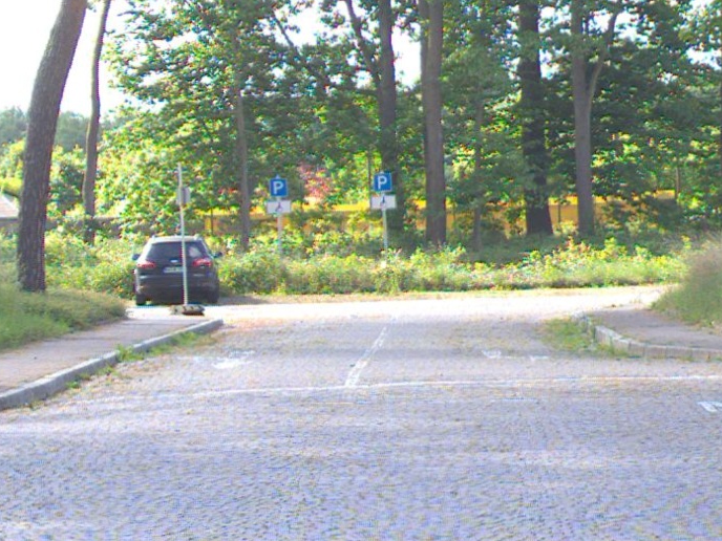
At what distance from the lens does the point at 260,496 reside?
1962 centimetres

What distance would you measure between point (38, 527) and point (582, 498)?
113 inches

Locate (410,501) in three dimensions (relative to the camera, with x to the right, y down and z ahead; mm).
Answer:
(258, 1198, 18765)

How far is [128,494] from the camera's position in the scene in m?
20.0

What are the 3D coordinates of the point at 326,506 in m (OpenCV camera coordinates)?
(-0.18, 1.23, 18.76)

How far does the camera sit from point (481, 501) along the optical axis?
1865cm

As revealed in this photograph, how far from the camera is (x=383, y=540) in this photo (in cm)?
1675

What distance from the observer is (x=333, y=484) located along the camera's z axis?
66.4ft

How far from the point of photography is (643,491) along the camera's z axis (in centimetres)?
1915

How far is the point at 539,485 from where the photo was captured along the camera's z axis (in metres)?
19.8

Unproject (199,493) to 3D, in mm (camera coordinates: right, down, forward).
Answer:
(-887, 1221, 19850)

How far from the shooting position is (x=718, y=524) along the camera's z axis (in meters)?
17.1

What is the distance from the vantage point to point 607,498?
1880cm
